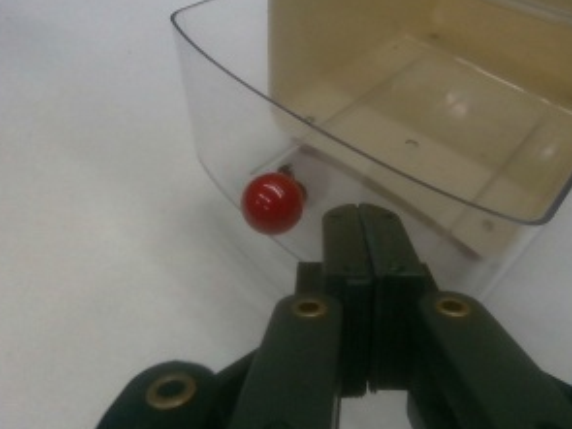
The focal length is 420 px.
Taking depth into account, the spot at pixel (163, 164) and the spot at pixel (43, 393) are 10.7 cm apart.
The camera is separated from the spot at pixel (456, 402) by 5.3 cm.
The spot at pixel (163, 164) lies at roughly 20.8 cm from the camera.
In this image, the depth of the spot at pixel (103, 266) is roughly 17.1 cm.
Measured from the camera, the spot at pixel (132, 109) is 23.3 cm away.
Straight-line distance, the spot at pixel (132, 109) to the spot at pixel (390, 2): 15.2 cm.
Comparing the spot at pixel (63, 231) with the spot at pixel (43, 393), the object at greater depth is the spot at pixel (63, 231).
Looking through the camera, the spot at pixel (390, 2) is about 22.6 cm away.
